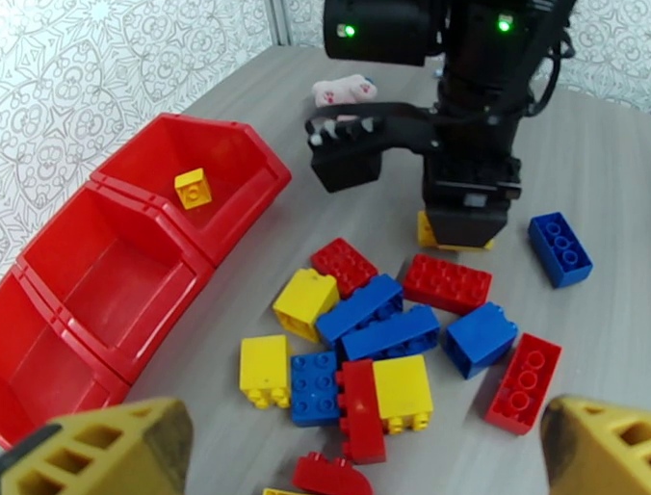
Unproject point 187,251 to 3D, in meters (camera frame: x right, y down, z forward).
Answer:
(-0.111, 0.004, 0.310)

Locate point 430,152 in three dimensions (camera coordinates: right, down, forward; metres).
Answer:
(0.068, -0.061, 0.250)

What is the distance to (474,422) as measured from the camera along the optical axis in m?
0.235

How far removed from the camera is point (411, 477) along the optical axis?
22.0 cm

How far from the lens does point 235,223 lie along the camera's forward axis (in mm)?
340

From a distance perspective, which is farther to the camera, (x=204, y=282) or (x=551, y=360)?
(x=204, y=282)

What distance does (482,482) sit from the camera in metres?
0.206

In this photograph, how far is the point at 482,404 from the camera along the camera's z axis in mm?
242

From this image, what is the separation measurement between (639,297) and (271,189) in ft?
1.141

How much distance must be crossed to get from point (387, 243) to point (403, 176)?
89 mm

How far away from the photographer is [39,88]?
374 mm

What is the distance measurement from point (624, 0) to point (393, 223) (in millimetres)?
510

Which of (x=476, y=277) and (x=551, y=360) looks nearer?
(x=551, y=360)

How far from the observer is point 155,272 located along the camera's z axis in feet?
1.192

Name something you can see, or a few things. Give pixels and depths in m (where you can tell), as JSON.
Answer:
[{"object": "bins", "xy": [117, 281], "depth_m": 0.364}, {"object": "wall", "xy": [30, 30]}]

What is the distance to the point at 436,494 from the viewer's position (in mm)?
209

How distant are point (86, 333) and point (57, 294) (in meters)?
0.144

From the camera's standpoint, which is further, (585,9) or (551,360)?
(585,9)
